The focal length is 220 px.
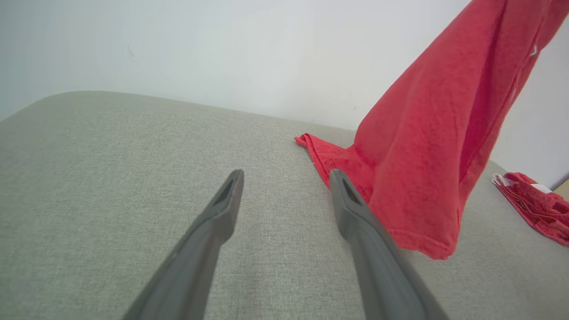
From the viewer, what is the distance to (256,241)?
19.8 centimetres

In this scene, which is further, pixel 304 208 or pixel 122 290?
pixel 304 208

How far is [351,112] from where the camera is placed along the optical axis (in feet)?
2.036

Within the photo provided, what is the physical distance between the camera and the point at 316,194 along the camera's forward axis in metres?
0.262

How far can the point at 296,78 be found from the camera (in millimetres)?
542

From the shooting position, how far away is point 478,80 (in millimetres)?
144

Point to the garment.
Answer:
(426,155)

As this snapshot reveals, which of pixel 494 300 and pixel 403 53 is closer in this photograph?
pixel 494 300

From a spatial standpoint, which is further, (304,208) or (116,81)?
(116,81)

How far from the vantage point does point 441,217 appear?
17.2 cm

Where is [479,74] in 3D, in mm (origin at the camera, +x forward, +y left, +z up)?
(143, -135, 54)

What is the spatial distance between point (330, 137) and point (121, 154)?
319mm

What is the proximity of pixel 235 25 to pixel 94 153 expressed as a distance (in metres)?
0.368

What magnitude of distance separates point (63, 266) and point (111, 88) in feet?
1.595

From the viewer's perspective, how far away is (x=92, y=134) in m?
0.261

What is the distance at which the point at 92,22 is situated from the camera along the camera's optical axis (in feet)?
1.376

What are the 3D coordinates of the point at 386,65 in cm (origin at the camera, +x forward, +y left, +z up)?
(55.0, -26.3, 22.5)

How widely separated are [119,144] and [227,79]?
319mm
